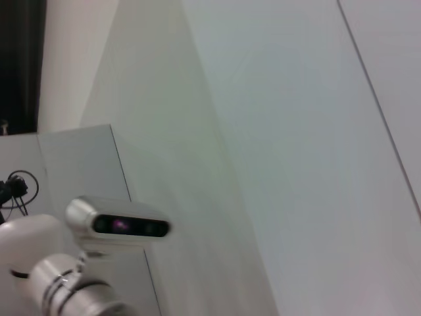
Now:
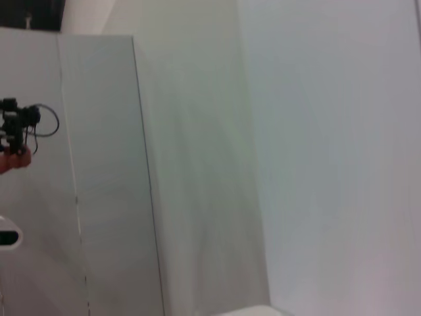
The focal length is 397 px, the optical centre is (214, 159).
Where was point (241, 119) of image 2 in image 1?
[227, 181]
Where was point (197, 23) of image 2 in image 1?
[170, 102]
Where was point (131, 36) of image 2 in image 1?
[109, 125]
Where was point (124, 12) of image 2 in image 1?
[99, 103]
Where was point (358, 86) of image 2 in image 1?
[325, 132]
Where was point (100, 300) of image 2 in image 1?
out of view
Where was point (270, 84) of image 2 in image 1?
[247, 144]
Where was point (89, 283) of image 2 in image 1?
out of view
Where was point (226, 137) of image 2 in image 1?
[215, 202]
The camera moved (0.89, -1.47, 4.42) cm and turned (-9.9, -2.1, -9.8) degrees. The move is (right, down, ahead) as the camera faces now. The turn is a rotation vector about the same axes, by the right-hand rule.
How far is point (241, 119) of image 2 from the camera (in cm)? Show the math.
Same point in image 1: (227, 181)
Lens distortion: small
Corrected for the turn = (227, 181) rotated by (9.9, 2.1, 9.8) degrees = (244, 116)
Parallax in x = 244 - 241 = 3 px, too small to triangulate
Depth by eye ≈ 120.6 cm
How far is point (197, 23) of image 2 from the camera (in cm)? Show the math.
Same point in image 1: (170, 102)
Lens distortion: small
Corrected for the turn = (170, 102) rotated by (9.9, 2.1, 9.8) degrees = (200, 24)
Parallax in x = 200 - 197 = 3 px, too small to triangulate
Depth by eye ≈ 149.0 cm
